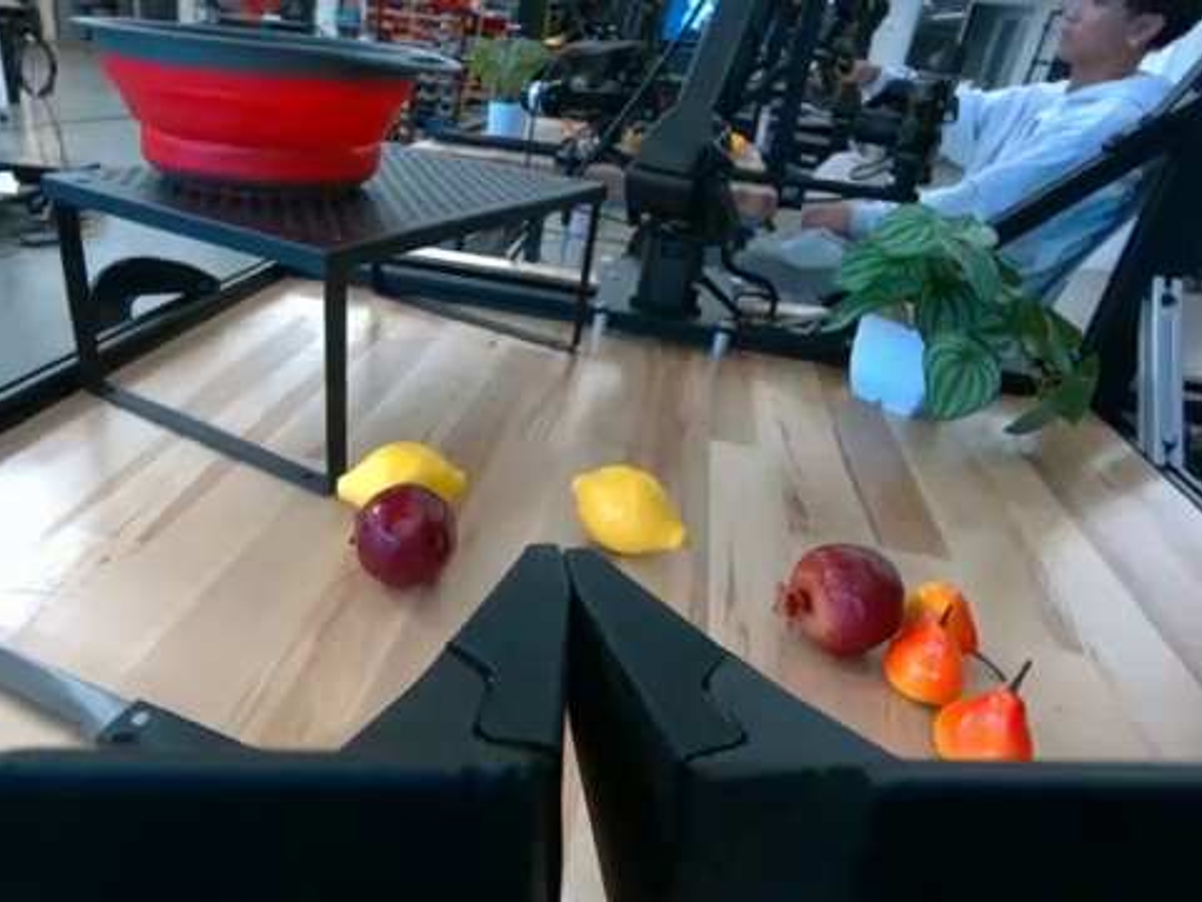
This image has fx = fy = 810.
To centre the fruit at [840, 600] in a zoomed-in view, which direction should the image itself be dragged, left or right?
left
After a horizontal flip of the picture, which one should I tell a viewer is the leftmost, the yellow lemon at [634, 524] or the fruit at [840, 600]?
the fruit
